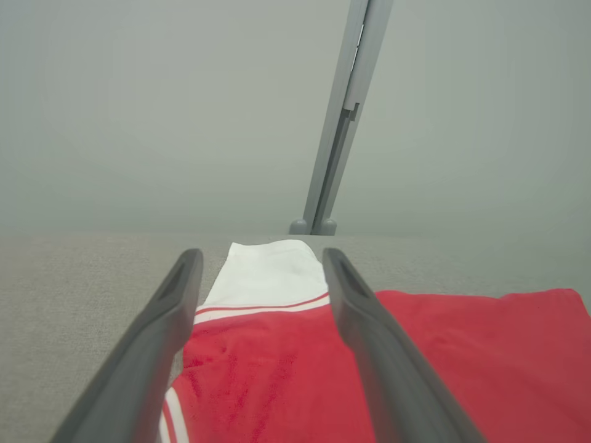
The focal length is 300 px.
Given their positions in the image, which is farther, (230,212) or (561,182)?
(561,182)

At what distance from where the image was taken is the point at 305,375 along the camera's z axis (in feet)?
0.662

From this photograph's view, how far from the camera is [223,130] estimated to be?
0.554m

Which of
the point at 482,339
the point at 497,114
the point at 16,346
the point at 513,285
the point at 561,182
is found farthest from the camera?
the point at 561,182

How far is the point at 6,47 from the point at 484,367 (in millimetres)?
710

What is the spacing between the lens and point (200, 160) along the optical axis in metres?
0.569

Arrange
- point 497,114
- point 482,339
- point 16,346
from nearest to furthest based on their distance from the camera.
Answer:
point 16,346, point 482,339, point 497,114

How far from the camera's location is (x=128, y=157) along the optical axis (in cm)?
53.3

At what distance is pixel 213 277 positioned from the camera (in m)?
0.282

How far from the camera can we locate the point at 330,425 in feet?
0.596

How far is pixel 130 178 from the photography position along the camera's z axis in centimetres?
55.2

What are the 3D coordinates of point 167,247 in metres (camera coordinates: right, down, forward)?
(-0.139, 0.028, 0.319)

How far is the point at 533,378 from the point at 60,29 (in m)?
0.692

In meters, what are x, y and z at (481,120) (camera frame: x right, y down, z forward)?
(0.391, -0.213, 0.672)

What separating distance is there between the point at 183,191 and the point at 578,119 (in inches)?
35.16

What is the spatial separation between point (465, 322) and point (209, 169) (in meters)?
0.482

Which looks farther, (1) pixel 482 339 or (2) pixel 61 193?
(2) pixel 61 193

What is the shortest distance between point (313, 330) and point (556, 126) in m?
0.810

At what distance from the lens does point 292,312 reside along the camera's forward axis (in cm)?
24.2

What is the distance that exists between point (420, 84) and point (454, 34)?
0.316 ft

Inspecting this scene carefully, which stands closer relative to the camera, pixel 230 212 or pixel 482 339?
pixel 482 339

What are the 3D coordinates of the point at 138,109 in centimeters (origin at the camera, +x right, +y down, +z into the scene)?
(-26.7, -19.3, 49.9)

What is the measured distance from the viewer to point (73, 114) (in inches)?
18.76
